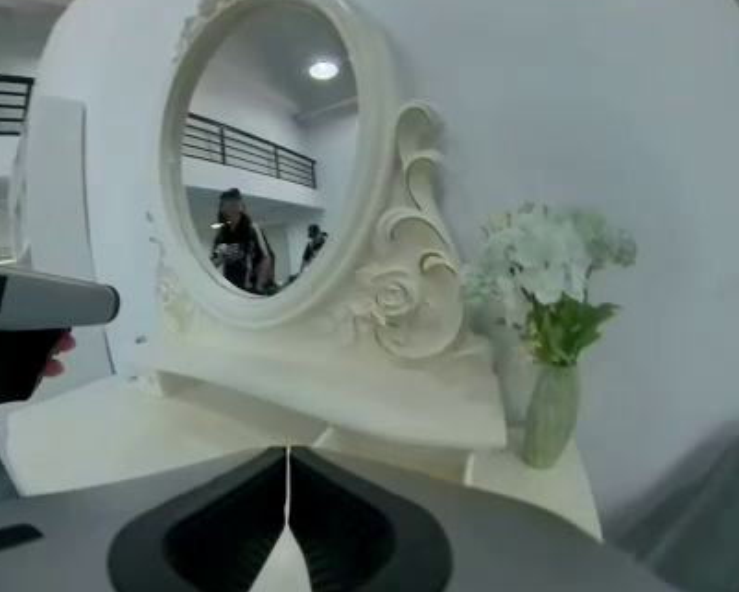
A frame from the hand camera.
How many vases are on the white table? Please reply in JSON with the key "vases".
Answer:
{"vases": 1}
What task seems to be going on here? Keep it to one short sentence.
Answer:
Someone seems to be using a hand-held gripper at a white dressing table.
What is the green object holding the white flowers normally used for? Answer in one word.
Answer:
Decoration
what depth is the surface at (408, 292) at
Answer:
roughly 34 cm
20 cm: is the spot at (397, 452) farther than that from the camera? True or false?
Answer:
true
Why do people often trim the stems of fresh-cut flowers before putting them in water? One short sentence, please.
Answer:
A fresh cut helps the stems take up water so the flowers last longer.
